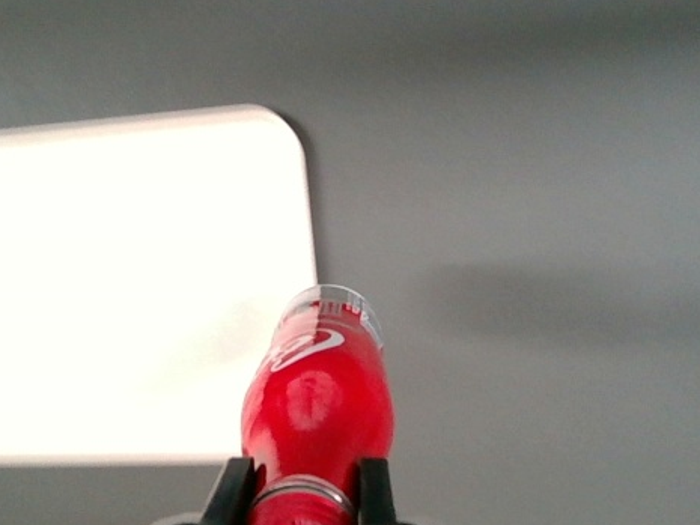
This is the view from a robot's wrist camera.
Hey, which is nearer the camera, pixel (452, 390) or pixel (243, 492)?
Pixel (243, 492).
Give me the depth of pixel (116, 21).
About 40.2 centimeters.
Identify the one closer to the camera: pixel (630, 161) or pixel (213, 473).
Pixel (630, 161).
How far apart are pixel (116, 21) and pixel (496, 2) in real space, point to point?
About 25.6 centimeters.
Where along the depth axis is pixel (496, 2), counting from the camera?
About 38.5 centimeters.
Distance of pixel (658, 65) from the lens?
About 38.6 centimeters.
